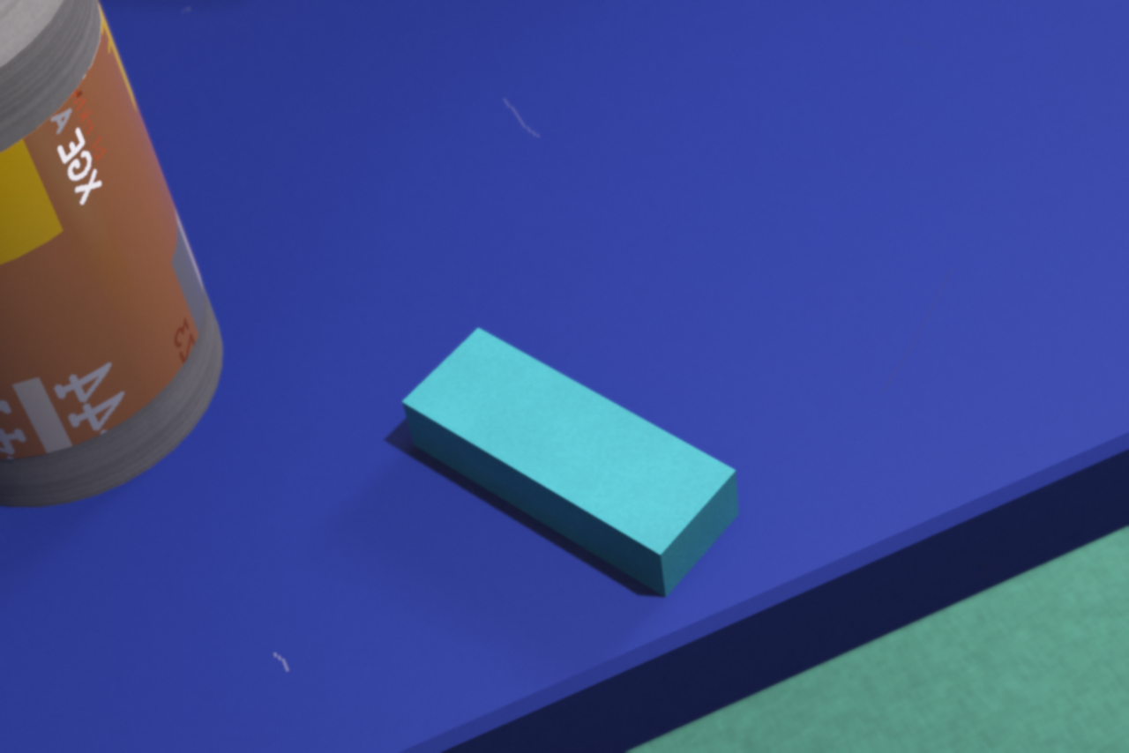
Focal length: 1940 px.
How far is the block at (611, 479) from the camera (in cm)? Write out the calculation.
True size ~ 6.1 cm
Endpoints: (433, 372), (713, 541)
Size in pixels = sqrt((713 - 433)**2 + (541 - 372)**2) = 327 px
Depth = focal length * true size / size in pixels = 1940 * 6.1 / 327 = 36.2 cm
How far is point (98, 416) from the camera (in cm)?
34.9
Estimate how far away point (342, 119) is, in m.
0.422
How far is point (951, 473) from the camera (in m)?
0.344
